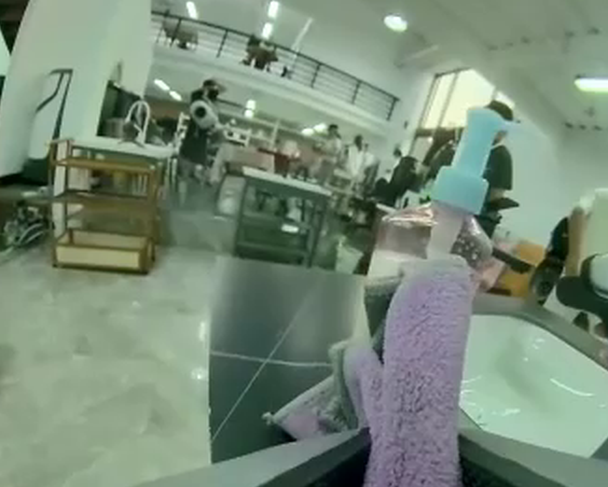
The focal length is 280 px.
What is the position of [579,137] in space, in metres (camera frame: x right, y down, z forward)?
(3.814, -1.804, 2.809)

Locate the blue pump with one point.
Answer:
(480, 157)

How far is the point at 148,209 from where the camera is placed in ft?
6.71

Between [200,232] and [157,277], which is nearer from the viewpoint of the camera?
[157,277]

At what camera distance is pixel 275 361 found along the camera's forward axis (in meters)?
0.23

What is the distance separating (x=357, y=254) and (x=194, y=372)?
194.3cm

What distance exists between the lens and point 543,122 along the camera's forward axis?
2.95m

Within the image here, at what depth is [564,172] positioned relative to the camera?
302.1 centimetres

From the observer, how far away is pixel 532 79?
2.51 meters

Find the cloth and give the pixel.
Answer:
(420, 428)

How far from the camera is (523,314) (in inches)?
18.93

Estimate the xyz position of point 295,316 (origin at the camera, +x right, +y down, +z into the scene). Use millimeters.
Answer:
(-11, 78, 304)

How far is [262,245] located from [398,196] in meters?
1.53

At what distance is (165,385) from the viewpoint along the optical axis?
3.568ft

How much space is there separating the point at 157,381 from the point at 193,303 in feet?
2.32

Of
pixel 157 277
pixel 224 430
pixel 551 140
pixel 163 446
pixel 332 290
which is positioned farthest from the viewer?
pixel 551 140

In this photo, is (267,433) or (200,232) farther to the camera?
(200,232)

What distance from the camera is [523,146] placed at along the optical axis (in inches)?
142.86

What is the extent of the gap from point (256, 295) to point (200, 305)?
1583mm
